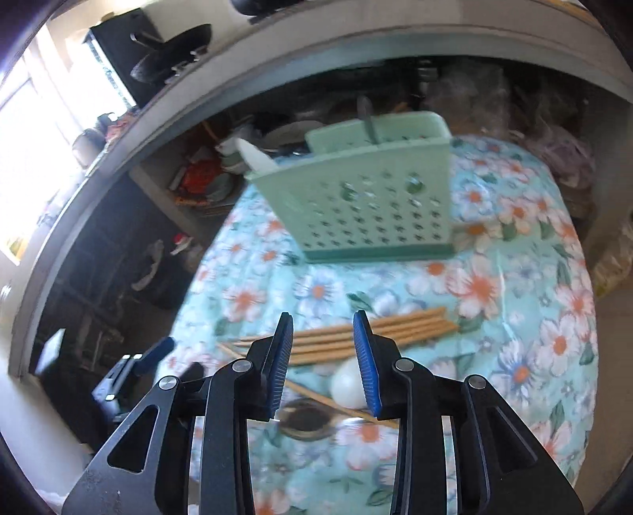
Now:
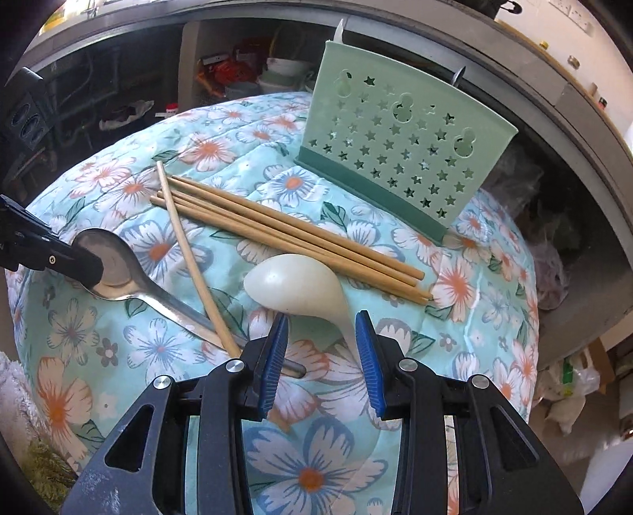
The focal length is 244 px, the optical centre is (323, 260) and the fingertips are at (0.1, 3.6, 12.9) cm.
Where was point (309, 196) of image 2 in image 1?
[335, 297]
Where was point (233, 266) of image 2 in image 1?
[321, 386]
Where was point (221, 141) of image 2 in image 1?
[247, 286]
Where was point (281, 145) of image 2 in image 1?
[289, 254]
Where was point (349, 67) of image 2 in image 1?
[283, 187]
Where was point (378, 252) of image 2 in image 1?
[404, 314]
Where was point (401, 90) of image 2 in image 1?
[334, 180]
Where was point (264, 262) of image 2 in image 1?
[336, 372]
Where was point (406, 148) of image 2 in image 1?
[373, 215]
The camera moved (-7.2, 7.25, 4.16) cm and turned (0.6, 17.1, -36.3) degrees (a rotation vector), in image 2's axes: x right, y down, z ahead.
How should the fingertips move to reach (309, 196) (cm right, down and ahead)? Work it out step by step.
Match in image 1: (335, 297)
Lens distortion: small
Without the rotation = (335, 297) rotated by (-0.6, -17.1, 36.3) degrees = (239, 278)
Shift in y = 278 - 196 = 82 px
Pixels from centre = 278 - 260 = 18 px
Depth = (focal length * move down - pixels from centre * move ahead) / shift = (244 * 7.25 - 18 * 4.16) / 82 = (1769 - 74.88) / 82 = 1694.12 / 82 = 20.7 cm
Right of the camera: about -1.2 cm
Down from the camera: about -5.6 cm
From the fingertips = (right, down, depth) - fingertips = (-1.2, -5.6, 20.7) - (0.1, 3.6, 12.9) = (-1.3, -9.2, 7.8) cm
Between the fingers? no
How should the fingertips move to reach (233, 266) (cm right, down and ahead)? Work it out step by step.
Match in image 1: (321, 386)
Lens distortion: too large to triangulate
Estimated depth: about 14.6 cm
Right of the camera: about -5.7 cm
Down from the camera: about 0.4 cm
From the fingertips = (right, down, depth) - fingertips = (-5.7, 0.4, 14.6) - (0.1, 3.6, 12.9) = (-5.8, -3.2, 1.7) cm
Between the fingers? no
